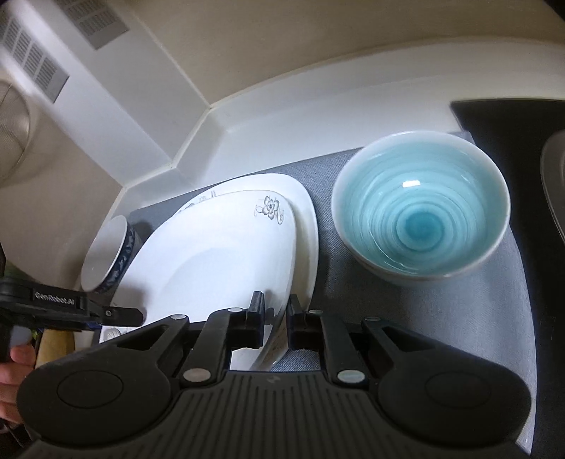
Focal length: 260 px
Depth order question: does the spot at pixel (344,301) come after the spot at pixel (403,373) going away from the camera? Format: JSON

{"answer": true}

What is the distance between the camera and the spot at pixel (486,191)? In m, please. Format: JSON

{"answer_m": 0.134}

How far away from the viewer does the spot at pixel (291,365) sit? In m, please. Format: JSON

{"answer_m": 0.170}

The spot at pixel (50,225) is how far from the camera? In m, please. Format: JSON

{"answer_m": 0.287}

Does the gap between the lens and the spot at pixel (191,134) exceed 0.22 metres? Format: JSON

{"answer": true}

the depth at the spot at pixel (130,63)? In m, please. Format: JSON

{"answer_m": 0.267}

